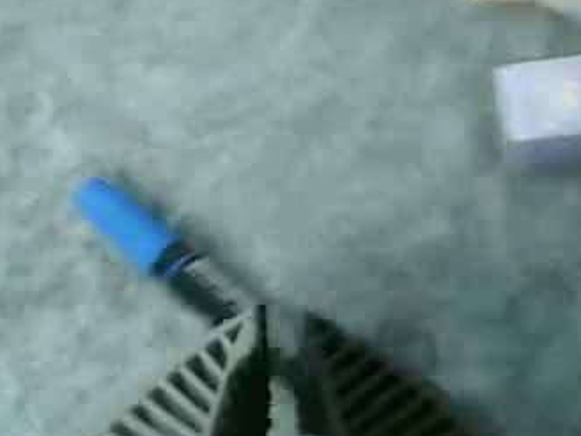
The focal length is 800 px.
For this image, determine the depth of the spot at column 245, row 337. Measure in inches. Tell me briefly.
Roughly 4.8 inches from the viewpoint.
How far is the spot at column 441, row 303 from where the picture was taken (inches)? Tell me briefly.
Approximately 5.5 inches.
how far away is the spot at column 255, row 291 from the camera in this shot
Measure in inches. Tell me briefly.
5.9 inches from the camera.
How far would I have to move to get from the spot at column 255, row 291 to the spot at column 245, row 337 in a straight line (inches)? Tell me briefly.
Approximately 1.1 inches.
